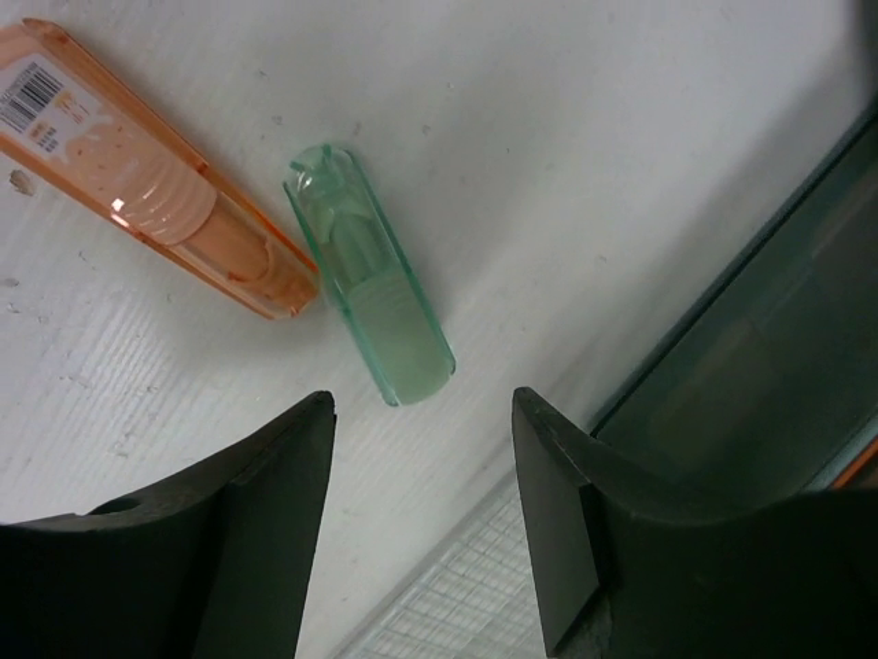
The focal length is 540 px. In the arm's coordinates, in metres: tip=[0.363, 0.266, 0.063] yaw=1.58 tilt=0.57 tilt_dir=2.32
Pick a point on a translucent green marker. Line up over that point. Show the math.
Translucent green marker: at (376, 291)
Going straight down, the gripper lands at: (389, 359)
Gap right in the picture ≈ -0.002 m
Gap up in the picture ≈ 0.022 m
Picture right, in the arm's axes = (cos(yaw), sin(yaw)) = (cos(1.58), sin(1.58)) = (-0.009, 1.000)
Picture up, in the arm's axes = (-sin(yaw), cos(yaw)) = (-1.000, -0.009)
Move = gap right * picture right + gap up * picture up = -0.002 * (-0.009, 1.000) + 0.022 * (-1.000, -0.009) = (-0.022, -0.002) m
Goal = tip + move = (0.363, 0.266) + (-0.022, -0.002) = (0.341, 0.264) m
Length of the move = sqrt((-0.022)^2 + (-0.002)^2) = 0.022 m
Lined up already (within 0.02 m)? 0.022 >= 0.02, so no
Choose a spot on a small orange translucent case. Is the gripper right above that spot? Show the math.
Small orange translucent case: at (74, 124)
Going straight down, the gripper lands at: (389, 359)
Gap right in the picture ≈ -0.065 m
Gap up in the picture ≈ 0.074 m
Picture right, in the arm's axes = (cos(yaw), sin(yaw)) = (cos(1.58), sin(1.58)) = (-0.009, 1.000)
Picture up, in the arm's axes = (-sin(yaw), cos(yaw)) = (-1.000, -0.009)
Move = gap right * picture right + gap up * picture up = -0.065 * (-0.009, 1.000) + 0.074 * (-1.000, -0.009) = (-0.073, -0.066) m
Goal = tip + move = (0.363, 0.266) + (-0.073, -0.066) = (0.290, 0.200) m
Length of the move = sqrt((-0.073)^2 + (-0.066)^2) = 0.098 m
Lined up (within 0.02 m)? 0.098 >= 0.02, so no
